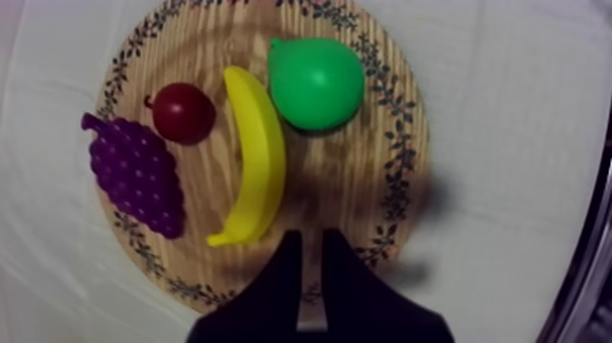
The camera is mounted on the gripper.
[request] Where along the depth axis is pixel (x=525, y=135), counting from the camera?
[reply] From the viewpoint of this photo, pixel (x=525, y=135) is 26.8 centimetres away.
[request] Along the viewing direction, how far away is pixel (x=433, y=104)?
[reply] The estimated depth of pixel (x=433, y=104) from the camera is 28.1 centimetres.
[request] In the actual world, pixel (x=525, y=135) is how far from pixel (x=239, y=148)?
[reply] The Euclidean distance from pixel (x=525, y=135) to pixel (x=239, y=148) measures 25.8 centimetres.
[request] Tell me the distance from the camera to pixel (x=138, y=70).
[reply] The distance between the camera and pixel (x=138, y=70) comes out to 31.1 centimetres.
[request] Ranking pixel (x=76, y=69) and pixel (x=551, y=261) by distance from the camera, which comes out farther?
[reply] Checking pixel (x=76, y=69) against pixel (x=551, y=261), the farther from the camera turns out to be pixel (x=76, y=69).
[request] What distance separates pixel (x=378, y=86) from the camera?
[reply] Pixel (x=378, y=86) has a depth from the camera of 27.6 centimetres.
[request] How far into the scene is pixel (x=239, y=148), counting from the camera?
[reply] Pixel (x=239, y=148) sits 31.0 centimetres from the camera.
